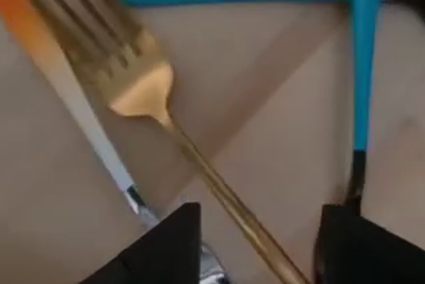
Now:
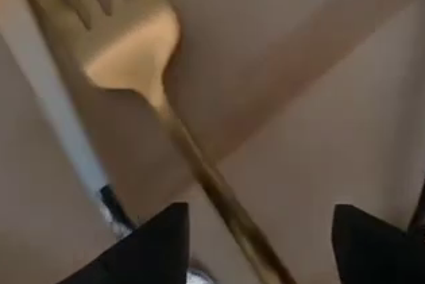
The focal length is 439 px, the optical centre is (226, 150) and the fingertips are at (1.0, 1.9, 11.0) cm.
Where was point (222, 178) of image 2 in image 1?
[216, 172]
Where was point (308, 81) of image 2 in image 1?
[263, 99]
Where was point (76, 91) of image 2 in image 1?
[105, 121]
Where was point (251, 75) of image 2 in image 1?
[225, 99]
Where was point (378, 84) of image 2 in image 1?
[311, 97]
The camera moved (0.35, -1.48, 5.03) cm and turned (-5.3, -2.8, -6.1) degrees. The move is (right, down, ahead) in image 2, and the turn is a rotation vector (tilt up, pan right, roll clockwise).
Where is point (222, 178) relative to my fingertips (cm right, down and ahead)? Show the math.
In image 1: (216, 172)
Lens distortion: small
Corrected for the turn = (216, 172) rotated by (5.3, 2.8, 6.1) degrees = (237, 131)
Shift in y = 131 - 178 = -47 px
Pixels from centre = 131 - 150 = -19 px
Depth = (focal length × move down - pixels from centre × move ahead) / shift = (439 × (-1.48) - (-19) × 5.03) / (-47) = (-649.72 - (-95.57)) / (-47) = -554.15 / (-47) = 11.8 cm
Right of the camera = (x - centre x) × depth / focal length = (222 - 226) × 11.8 / 439 = -0.1 cm
Down from the camera = (y - centre y) × depth / focal length = (178 - 150) × 11.8 / 439 = 0.8 cm
Offset = (right, down, depth) - fingertips = (-0.1, 0.8, 11.8) - (1.0, 1.9, 11.0) = (-1.1, -1.1, 0.8) cm
Would closing now pinch that exact spot? maybe
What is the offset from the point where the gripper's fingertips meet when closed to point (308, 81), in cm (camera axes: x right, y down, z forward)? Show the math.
In image 1: (263, 99)
Lens distortion: small
Corrected for the turn = (263, 99) rotated by (5.3, 2.8, 6.1) degrees = (293, 62)
Shift in y = 62 - 81 = -19 px
Pixels from centre = 62 - 150 = -88 px
Depth = (focal length × move down - pixels from centre × move ahead) / shift = (439 × (-1.48) - (-88) × 5.03) / (-19) = (-649.72 - (-442.64)) / (-19) = -207.08 / (-19) = 10.9 cm
Right of the camera = (x - centre x) × depth / focal length = (308 - 226) × 10.9 / 439 = 2.0 cm
Down from the camera = (y - centre y) × depth / focal length = (81 - 150) × 10.9 / 439 = -1.7 cm
Offset = (right, down, depth) - fingertips = (2.0, -1.7, 10.9) - (1.0, 1.9, 11.0) = (1.0, -3.6, -0.1) cm
Would closing now pinch that exact spot? no
